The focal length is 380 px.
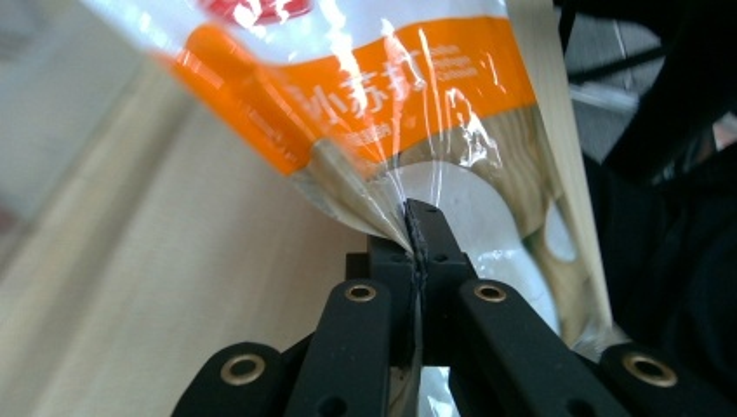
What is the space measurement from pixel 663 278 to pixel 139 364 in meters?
0.293

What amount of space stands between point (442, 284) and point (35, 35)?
0.194 m

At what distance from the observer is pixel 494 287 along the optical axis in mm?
74

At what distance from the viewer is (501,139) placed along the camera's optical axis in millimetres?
127

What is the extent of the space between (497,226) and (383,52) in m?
0.064

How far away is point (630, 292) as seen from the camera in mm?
252

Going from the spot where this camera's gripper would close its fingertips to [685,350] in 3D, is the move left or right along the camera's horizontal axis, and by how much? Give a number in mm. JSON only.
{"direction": "right", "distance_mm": 171}

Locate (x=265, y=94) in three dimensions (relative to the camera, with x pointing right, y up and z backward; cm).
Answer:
(-2.4, 2.6, -8.5)

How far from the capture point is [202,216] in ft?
0.497

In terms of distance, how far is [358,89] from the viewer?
0.097 m

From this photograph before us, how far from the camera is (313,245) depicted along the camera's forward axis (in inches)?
6.06

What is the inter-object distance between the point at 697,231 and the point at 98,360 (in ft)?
1.113

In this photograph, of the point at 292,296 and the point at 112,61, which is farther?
the point at 112,61

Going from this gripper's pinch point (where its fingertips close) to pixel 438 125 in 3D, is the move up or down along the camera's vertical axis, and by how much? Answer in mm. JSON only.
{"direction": "up", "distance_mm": 32}

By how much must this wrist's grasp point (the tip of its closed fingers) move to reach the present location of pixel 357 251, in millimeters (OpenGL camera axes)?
(-14, -10, -43)

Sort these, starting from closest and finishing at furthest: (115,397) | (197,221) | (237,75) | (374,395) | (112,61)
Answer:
(374,395), (237,75), (115,397), (197,221), (112,61)

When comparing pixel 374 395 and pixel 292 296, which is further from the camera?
pixel 292 296

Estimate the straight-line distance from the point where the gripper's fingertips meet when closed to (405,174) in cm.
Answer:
1.9

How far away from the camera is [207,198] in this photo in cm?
15.6

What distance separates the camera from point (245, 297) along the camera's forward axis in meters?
0.139

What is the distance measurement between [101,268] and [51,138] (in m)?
0.054

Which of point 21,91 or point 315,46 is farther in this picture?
point 21,91

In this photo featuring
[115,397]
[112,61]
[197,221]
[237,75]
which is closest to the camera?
[237,75]

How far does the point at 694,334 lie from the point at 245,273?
24.6cm

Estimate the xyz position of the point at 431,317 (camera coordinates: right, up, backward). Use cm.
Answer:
(1.4, -2.3, -8.1)

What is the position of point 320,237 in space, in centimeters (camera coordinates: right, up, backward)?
(-2.0, -1.2, -15.6)

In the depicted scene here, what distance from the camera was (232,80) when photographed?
3.30 inches
